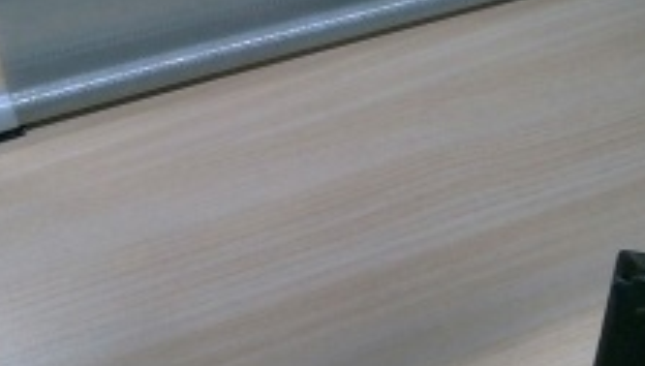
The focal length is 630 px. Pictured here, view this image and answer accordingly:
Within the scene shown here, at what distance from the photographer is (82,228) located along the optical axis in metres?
0.158

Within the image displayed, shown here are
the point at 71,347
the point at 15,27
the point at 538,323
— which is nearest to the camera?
the point at 71,347

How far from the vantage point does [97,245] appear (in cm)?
15.5

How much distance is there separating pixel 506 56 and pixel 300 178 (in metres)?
0.088

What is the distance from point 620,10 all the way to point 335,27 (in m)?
0.106

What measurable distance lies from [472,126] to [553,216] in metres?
0.036

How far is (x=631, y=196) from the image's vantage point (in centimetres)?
18.8

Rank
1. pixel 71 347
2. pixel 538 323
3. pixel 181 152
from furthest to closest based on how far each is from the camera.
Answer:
pixel 181 152 > pixel 538 323 > pixel 71 347

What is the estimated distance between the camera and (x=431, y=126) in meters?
0.196

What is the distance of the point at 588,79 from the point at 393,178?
0.262ft

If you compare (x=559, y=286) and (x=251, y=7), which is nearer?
(x=559, y=286)

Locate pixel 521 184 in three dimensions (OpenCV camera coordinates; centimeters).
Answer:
(5.4, 0.1, 18.5)

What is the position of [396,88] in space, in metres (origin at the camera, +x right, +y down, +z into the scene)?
(0.022, -0.029, 0.205)

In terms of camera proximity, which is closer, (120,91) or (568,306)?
(568,306)

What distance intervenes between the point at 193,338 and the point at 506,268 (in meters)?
0.081

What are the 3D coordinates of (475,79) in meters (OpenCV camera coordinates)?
(0.047, -0.032, 0.212)

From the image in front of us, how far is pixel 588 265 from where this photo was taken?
170mm

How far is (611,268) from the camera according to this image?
0.171 metres

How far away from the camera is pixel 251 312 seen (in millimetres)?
149

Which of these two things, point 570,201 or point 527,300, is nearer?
point 527,300

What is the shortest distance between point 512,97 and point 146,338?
0.442ft

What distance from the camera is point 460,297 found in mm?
159

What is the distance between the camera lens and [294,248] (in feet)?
0.532
